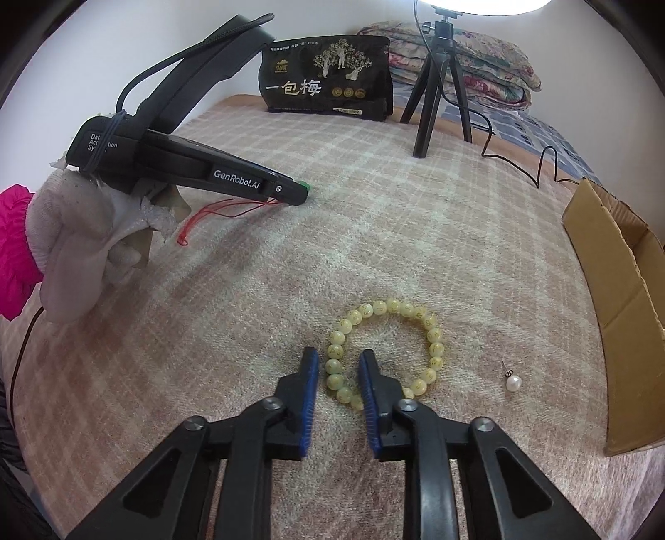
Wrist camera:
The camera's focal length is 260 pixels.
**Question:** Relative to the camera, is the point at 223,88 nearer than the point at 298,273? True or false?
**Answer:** false

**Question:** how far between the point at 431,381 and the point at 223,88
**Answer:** roughly 69.3 centimeters

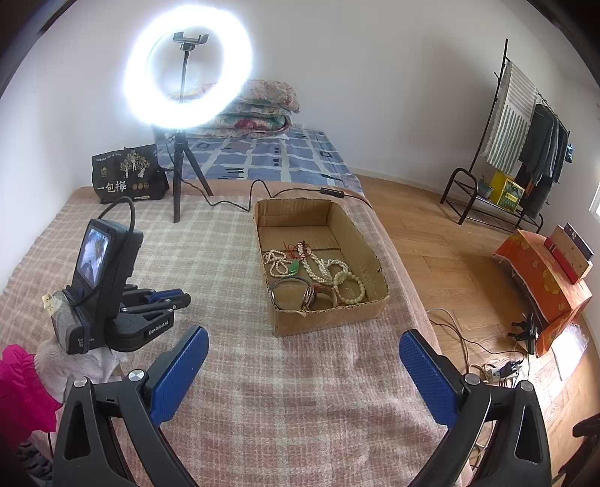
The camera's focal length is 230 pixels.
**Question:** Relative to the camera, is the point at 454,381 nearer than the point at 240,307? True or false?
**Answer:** true

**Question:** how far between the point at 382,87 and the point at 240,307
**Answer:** roughly 173.8 centimeters

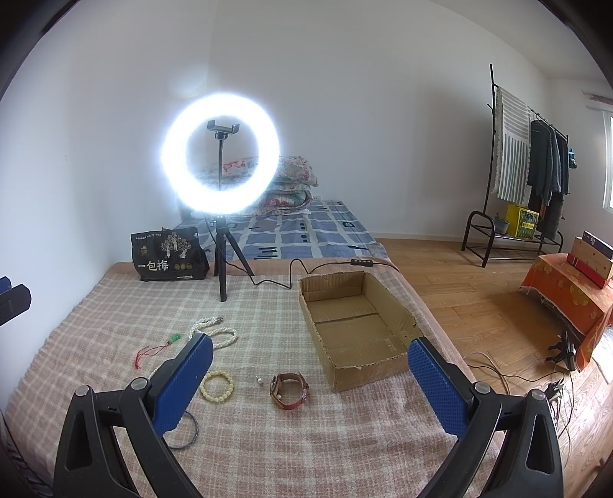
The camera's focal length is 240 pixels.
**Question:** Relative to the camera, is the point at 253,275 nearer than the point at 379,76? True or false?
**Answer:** true

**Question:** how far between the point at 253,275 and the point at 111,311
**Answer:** roughly 42.2 centimeters

